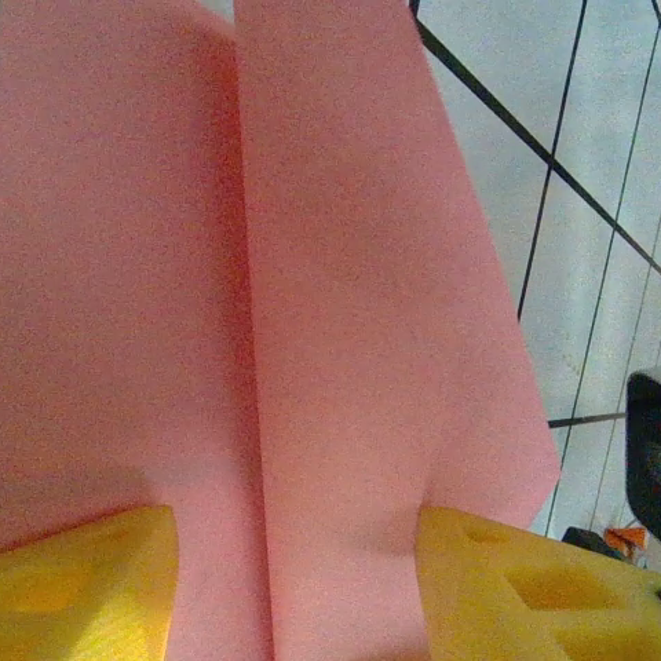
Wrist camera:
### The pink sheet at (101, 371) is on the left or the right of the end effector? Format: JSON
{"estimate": "left"}

